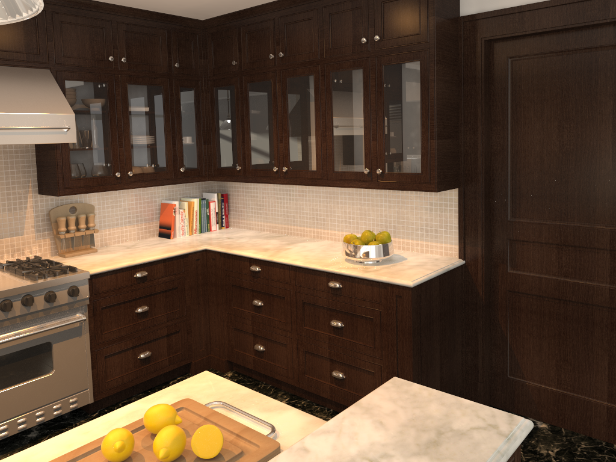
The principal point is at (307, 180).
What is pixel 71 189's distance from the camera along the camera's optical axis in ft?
11.2

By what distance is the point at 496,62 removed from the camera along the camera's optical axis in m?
3.05

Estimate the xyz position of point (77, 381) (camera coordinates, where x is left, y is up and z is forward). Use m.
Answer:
(1.36, -1.18, 3.14)

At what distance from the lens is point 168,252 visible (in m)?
3.63

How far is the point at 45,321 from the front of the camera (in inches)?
118

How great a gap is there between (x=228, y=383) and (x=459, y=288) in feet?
6.27

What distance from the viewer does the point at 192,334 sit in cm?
378

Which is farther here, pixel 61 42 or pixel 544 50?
pixel 61 42

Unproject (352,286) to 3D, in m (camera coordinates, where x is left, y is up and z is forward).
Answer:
(-0.25, -0.59, 3.00)

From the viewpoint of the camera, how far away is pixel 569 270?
289 centimetres

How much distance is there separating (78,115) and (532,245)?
2.90m

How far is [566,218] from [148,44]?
2.95 m

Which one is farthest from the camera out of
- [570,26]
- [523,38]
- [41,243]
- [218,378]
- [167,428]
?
[41,243]

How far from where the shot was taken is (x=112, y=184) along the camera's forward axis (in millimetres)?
3610

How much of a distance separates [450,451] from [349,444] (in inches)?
7.2

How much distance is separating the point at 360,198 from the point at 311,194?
1.43 ft

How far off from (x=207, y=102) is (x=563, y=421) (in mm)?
3205

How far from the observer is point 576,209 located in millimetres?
2844

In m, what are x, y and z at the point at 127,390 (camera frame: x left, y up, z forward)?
(1.18, -1.37, 3.47)

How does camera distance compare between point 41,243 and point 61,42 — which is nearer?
point 61,42

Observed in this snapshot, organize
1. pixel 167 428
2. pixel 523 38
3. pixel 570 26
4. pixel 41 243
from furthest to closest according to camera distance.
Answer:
pixel 41 243
pixel 523 38
pixel 570 26
pixel 167 428

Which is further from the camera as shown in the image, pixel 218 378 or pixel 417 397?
pixel 218 378

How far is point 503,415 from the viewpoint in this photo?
1.07 metres
